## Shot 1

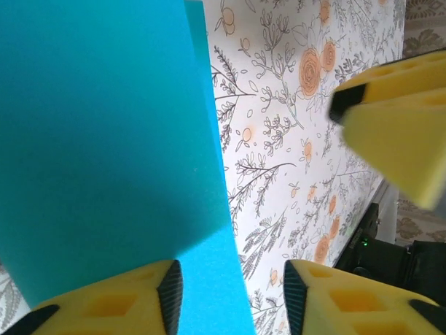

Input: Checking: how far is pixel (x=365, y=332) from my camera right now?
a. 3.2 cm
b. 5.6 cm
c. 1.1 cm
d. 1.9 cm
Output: b
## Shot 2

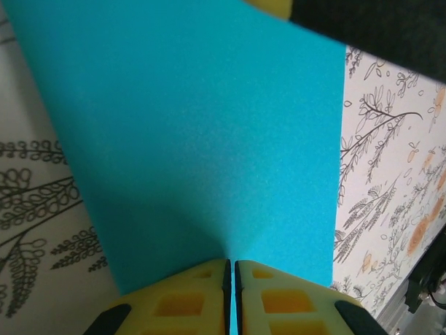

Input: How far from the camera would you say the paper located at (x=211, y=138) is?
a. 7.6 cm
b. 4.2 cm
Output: a
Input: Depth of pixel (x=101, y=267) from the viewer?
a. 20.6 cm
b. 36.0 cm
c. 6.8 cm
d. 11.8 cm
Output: c
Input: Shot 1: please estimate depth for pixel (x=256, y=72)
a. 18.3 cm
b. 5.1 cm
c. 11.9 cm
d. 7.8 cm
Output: a
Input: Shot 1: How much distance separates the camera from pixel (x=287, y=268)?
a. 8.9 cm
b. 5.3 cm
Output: a
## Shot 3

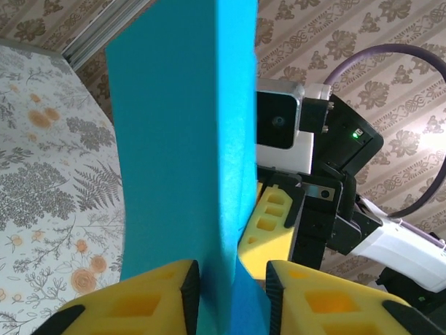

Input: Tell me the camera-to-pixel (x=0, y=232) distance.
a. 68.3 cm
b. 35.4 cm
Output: b
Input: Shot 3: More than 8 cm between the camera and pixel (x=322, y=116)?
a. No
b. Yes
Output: b
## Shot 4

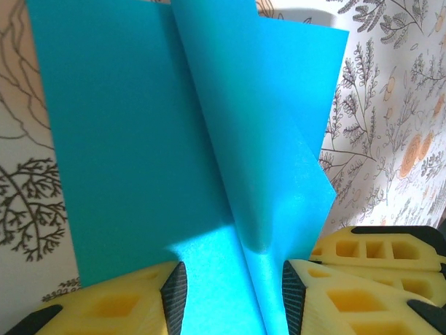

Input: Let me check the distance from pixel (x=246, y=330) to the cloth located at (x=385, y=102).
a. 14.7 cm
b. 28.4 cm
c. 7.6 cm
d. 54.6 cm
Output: a
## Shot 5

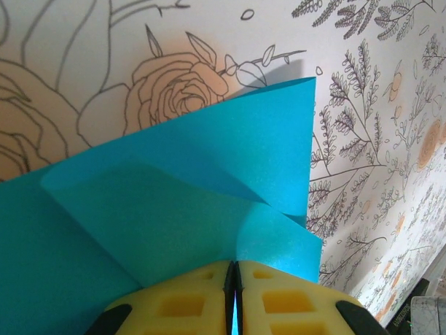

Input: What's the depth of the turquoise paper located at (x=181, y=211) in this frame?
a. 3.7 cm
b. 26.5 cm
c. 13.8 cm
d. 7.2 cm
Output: d
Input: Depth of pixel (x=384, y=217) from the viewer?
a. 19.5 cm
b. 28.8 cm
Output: a
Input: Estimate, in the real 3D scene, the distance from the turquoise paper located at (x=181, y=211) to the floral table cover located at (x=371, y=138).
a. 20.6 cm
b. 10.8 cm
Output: b
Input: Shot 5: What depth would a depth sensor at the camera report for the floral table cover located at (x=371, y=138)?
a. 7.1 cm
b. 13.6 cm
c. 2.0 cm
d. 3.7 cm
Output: b
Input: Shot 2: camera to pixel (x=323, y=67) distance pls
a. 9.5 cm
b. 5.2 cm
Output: a
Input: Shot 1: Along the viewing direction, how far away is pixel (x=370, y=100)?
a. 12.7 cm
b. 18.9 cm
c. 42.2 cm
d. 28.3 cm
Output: a
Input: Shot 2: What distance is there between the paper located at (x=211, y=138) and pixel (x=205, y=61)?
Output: 2.0 cm
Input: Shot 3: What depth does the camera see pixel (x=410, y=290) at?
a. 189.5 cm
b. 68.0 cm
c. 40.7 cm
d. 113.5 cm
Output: c
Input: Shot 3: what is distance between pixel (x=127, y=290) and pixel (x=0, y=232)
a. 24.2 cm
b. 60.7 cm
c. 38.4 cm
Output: c
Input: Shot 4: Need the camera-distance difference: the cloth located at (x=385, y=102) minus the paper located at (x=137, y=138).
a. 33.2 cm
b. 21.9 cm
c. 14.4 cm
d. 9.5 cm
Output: d
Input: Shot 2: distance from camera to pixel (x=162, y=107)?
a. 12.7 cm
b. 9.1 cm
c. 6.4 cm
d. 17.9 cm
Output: c
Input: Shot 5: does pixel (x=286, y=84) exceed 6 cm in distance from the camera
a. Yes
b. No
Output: a
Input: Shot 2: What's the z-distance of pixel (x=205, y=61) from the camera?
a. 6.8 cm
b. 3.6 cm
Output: a
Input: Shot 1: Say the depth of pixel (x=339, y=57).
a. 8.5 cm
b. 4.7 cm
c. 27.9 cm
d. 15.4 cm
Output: c
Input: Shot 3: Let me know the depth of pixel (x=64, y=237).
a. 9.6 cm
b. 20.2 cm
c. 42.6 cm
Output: c
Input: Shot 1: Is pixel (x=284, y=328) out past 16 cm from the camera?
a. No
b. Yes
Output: b
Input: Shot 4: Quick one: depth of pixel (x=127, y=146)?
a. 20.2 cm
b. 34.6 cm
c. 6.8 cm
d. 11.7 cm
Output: c
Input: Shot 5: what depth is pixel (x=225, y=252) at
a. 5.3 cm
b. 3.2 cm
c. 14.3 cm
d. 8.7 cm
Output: d
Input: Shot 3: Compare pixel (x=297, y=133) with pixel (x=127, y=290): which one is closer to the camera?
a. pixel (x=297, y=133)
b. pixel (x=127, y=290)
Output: b
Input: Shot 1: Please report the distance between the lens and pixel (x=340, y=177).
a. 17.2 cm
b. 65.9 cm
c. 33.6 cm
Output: c
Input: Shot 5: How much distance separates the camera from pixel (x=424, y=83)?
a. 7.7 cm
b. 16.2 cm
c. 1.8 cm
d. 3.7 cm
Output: b
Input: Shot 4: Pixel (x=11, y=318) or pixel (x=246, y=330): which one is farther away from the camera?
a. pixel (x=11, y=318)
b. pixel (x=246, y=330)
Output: b
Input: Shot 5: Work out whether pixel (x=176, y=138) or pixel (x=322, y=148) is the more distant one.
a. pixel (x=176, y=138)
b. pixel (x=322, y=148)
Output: b
